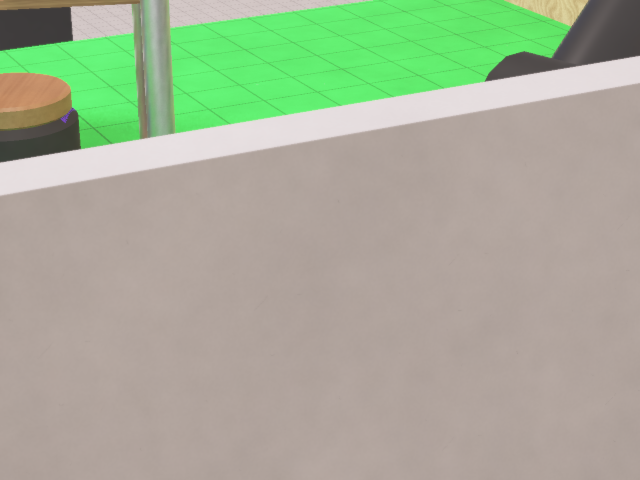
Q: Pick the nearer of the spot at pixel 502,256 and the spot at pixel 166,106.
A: Between the spot at pixel 502,256 and the spot at pixel 166,106, the lens is nearest to the spot at pixel 502,256.
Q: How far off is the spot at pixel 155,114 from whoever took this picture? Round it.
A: Measured from the camera, the spot at pixel 155,114 is 35 inches away.
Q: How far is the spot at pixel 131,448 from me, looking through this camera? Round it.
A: Looking through the camera, the spot at pixel 131,448 is about 14 inches away.
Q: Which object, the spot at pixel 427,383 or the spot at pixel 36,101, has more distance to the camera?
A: From the camera's viewpoint, the farther of the spot at pixel 427,383 and the spot at pixel 36,101 is the spot at pixel 36,101.
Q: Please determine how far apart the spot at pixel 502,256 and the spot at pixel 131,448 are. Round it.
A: Taking depth into account, the spot at pixel 502,256 and the spot at pixel 131,448 are 4 inches apart.
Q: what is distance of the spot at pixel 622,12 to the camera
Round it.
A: The camera is separated from the spot at pixel 622,12 by 29 inches.
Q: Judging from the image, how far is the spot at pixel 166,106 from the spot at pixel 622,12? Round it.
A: The real-world distance between the spot at pixel 166,106 and the spot at pixel 622,12 is approximately 11 inches.
